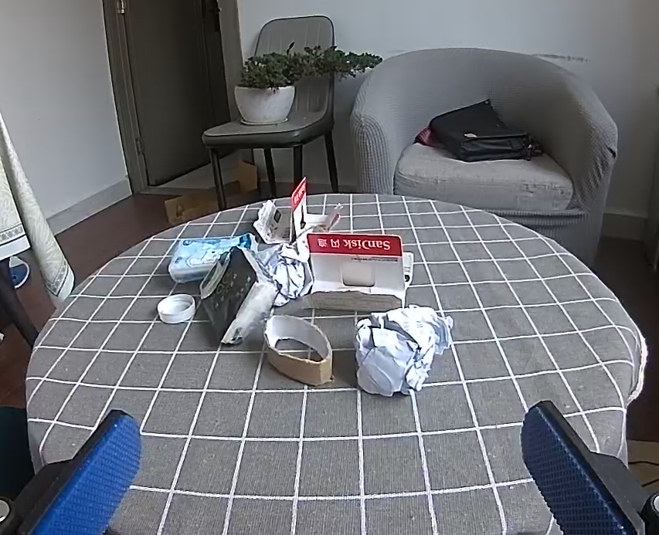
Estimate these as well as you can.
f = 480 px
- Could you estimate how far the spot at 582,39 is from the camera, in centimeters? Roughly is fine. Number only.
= 137
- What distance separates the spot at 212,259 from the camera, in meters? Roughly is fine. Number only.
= 0.39
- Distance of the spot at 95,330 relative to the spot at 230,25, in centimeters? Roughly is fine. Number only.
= 299
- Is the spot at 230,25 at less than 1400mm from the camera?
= no
